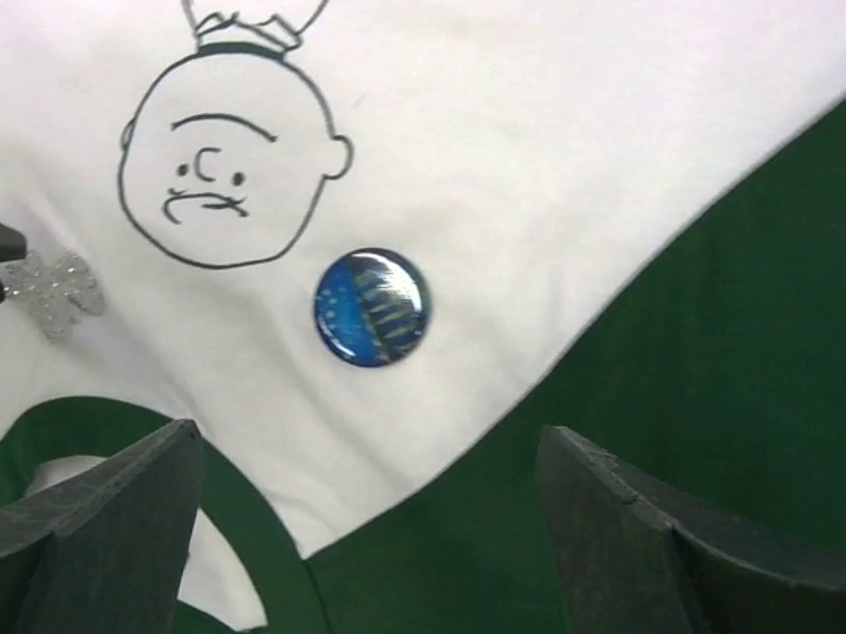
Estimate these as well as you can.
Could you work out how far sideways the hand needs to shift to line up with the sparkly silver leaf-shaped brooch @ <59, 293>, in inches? 5.4 inches to the left
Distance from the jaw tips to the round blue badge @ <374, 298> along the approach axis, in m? 0.093 meters
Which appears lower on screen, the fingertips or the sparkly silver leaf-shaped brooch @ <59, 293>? the fingertips
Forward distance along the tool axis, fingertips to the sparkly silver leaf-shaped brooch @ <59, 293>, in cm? 12.8 centimeters
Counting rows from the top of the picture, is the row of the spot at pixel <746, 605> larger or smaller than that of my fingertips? larger
